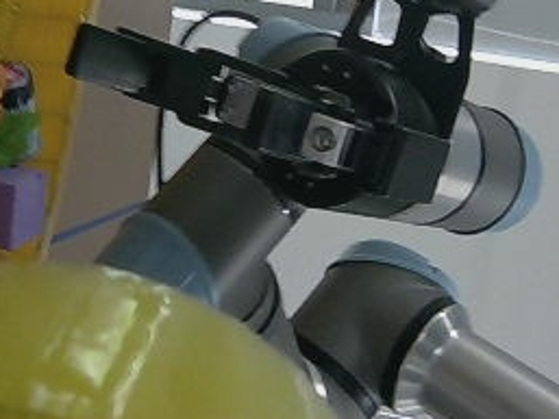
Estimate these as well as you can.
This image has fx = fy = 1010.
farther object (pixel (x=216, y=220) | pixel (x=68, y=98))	pixel (x=68, y=98)
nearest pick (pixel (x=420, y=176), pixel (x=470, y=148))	pixel (x=420, y=176)
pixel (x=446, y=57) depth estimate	0.482 metres
